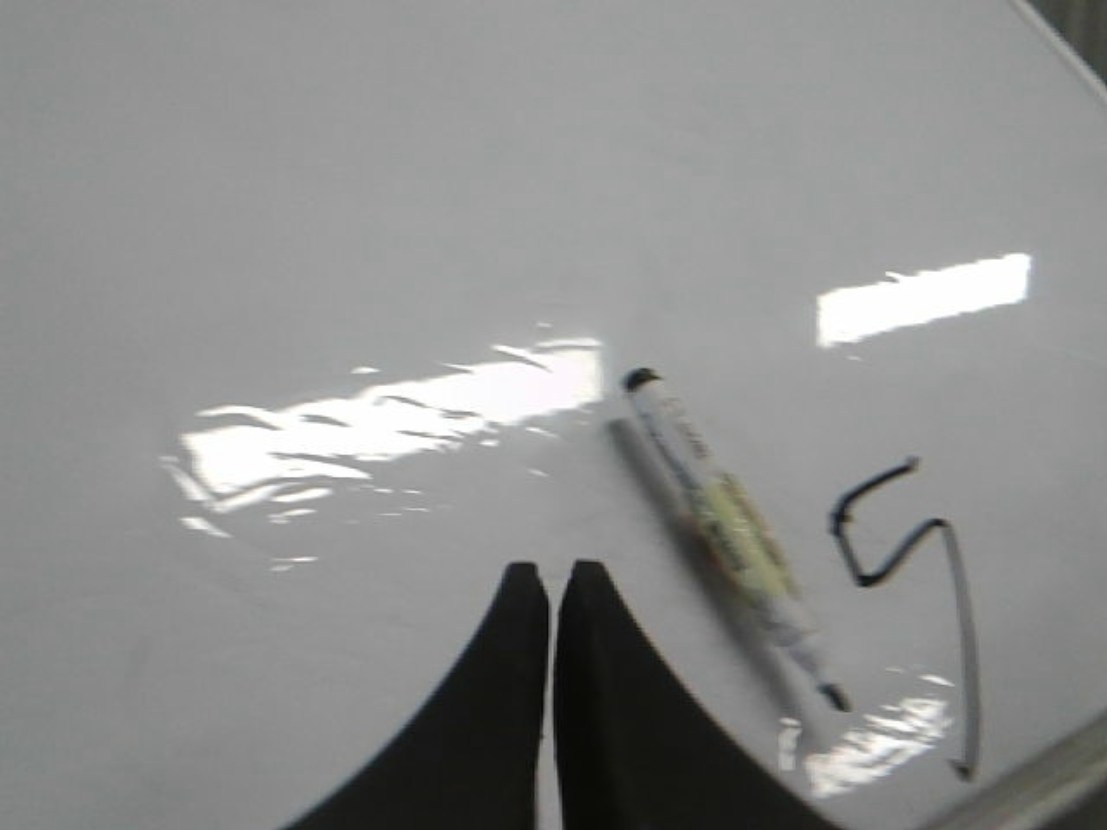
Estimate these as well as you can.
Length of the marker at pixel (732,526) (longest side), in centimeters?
That's around 13.7 centimeters.
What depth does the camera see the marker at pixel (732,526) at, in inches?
That's 11.6 inches.
